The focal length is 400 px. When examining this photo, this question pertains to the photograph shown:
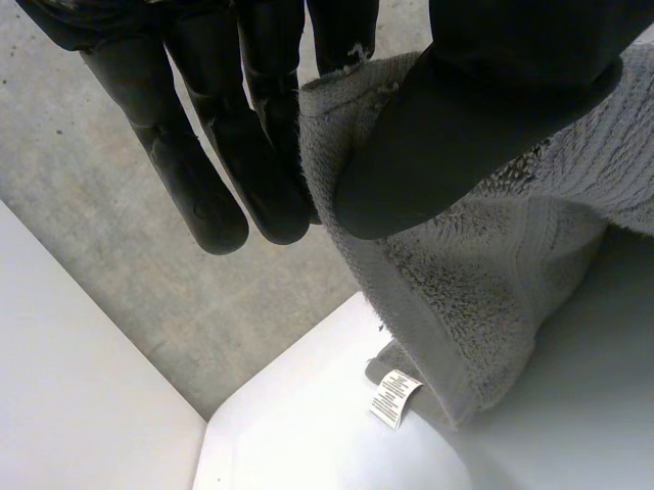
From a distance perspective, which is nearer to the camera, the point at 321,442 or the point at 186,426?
the point at 321,442

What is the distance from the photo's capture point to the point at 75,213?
59.0 centimetres

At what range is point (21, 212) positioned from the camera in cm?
57.7

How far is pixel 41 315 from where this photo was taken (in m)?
0.47

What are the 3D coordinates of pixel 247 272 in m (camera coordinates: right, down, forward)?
(-0.128, 0.038, 0.642)

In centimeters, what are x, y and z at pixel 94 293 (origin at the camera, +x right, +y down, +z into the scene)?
(-35.3, 6.8, 60.3)

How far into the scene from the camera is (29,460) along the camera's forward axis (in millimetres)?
325

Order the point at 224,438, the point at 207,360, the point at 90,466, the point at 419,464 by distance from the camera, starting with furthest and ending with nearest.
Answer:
the point at 207,360 → the point at 224,438 → the point at 90,466 → the point at 419,464

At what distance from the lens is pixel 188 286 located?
24.70 inches

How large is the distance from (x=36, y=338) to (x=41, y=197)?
24.9 cm

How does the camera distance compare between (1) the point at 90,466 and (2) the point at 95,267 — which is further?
(2) the point at 95,267

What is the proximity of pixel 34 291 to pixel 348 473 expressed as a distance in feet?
1.42

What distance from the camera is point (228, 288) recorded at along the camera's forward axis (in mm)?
638

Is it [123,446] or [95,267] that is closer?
[123,446]

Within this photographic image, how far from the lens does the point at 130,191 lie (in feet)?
1.97

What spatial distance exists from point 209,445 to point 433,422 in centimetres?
36.7

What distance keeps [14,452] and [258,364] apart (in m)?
0.36

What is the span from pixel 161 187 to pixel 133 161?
0.06 m

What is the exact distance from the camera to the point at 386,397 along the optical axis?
355 millimetres

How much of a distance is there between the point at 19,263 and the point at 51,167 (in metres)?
0.16

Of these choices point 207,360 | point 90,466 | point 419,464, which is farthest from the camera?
point 207,360

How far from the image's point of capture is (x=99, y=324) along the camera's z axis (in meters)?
0.56

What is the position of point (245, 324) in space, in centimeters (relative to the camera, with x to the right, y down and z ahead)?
(-13.3, 12.2, 64.7)
